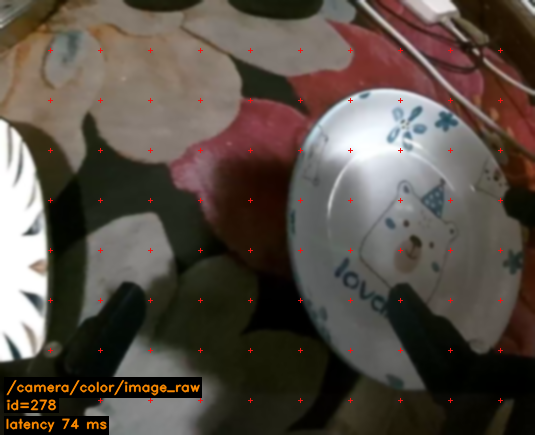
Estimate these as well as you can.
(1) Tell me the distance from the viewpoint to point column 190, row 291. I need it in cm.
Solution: 15.2 centimetres
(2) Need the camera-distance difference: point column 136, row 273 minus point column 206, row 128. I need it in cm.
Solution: -2.9 centimetres
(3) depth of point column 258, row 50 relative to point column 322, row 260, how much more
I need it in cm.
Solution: 4.8 centimetres
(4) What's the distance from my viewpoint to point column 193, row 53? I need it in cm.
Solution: 19.2 centimetres
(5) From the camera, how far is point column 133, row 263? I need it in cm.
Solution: 14.9 centimetres
